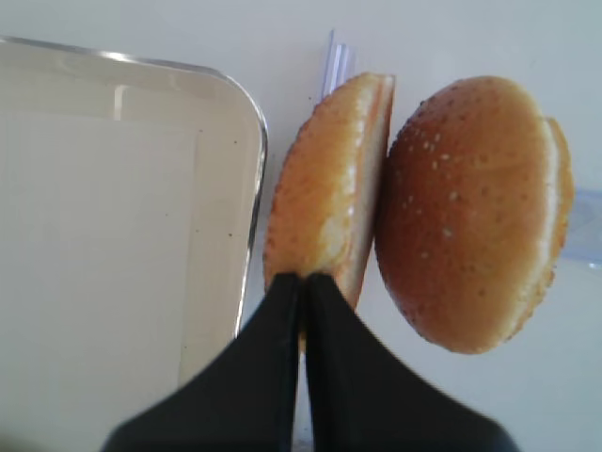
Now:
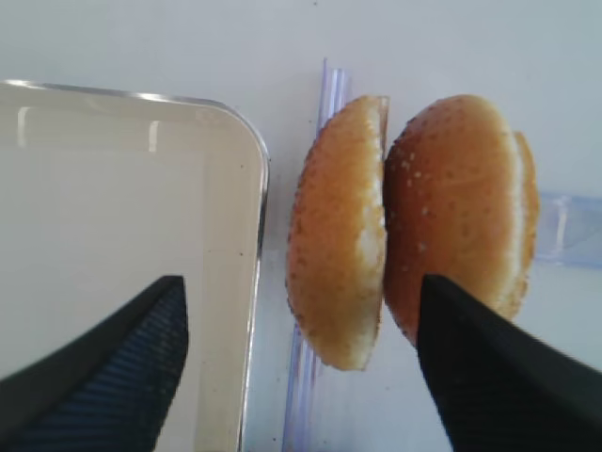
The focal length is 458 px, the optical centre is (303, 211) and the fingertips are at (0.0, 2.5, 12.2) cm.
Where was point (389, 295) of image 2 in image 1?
[400, 281]
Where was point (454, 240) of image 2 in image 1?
[486, 227]
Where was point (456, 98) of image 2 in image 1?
[483, 79]
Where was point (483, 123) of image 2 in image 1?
[519, 106]
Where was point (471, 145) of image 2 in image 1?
[507, 128]
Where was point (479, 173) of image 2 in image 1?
[515, 158]
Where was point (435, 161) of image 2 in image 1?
[466, 143]
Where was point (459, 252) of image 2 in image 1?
[490, 240]
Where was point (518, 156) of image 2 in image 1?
[553, 143]
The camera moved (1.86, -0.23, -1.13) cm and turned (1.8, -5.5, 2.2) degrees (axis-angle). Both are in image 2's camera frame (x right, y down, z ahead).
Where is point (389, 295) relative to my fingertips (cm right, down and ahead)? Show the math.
Match in image 1: (400, 281)
Lens distortion: small
Corrected for the turn = (400, 281) rotated by (-1.8, 5.5, -2.2) degrees = (451, 293)
Disparity in x = 451 - 389 = 62 px
Pixels from centre = 451 - 303 = 148 px
Depth = (focal length · move right - pixels from centre · move ahead) / disparity = (458 · 1.86 - 148 · (-1.13)) / 62 = (851.88 - (-167.24)) / 62 = 1019.12 / 62 = 16.4 cm
Right of the camera = (x - centre x) · depth / focal length = (389 - 303) · 16.4 / 458 = 3.1 cm
Down from the camera = (y - centre y) · depth / focal length = (295 - 211) · 16.4 / 458 = 3.0 cm
Offset = (right, down, depth) - fingertips = (3.1, 3.0, 16.4) - (0.0, 2.5, 12.2) = (3.1, 0.5, 4.2) cm
Is that point where the fingertips would close? no
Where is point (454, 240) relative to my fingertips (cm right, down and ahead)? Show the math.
Match in image 1: (486, 227)
Lens distortion: small
Corrected for the turn = (486, 227) rotated by (-1.8, 5.5, -2.2) degrees = (540, 234)
Disparity in x = 540 - 454 = 86 px
Pixels from centre = 540 - 303 = 237 px
Depth = (focal length · move right - pixels from centre · move ahead) / disparity = (458 · 1.86 - 237 · (-1.13)) / 86 = (851.88 - (-267.81)) / 86 = 1119.69 / 86 = 13.0 cm
Right of the camera = (x - centre x) · depth / focal length = (454 - 303) · 13.0 / 458 = 4.3 cm
Down from the camera = (y - centre y) · depth / focal length = (240 - 211) · 13.0 / 458 = 0.8 cm
Offset = (right, down, depth) - fingertips = (4.3, 0.8, 13.0) - (0.0, 2.5, 12.2) = (4.3, -1.7, 0.8) cm
Is that point where the fingertips would close? maybe
